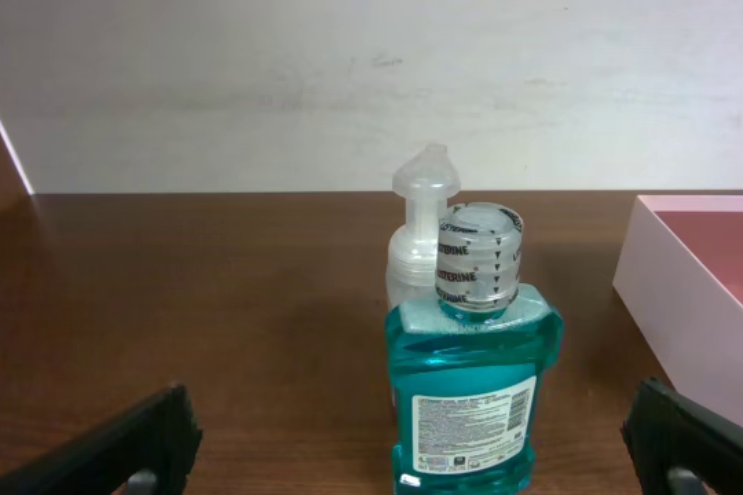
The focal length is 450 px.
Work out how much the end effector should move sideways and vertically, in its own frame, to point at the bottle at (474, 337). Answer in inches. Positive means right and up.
(0.9, -1.4)
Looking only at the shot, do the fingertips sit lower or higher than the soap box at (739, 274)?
lower
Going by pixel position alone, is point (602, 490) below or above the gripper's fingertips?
below
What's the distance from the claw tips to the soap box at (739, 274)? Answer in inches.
17.4
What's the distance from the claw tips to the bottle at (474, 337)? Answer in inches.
3.3
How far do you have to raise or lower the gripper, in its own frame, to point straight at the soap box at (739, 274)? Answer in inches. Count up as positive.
-5.2
